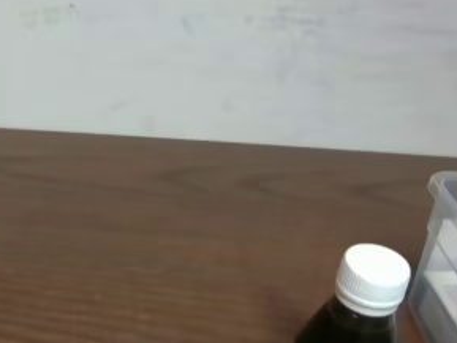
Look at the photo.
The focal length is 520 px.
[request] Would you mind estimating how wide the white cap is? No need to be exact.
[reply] ~3 cm
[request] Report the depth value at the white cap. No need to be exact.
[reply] ~23 cm
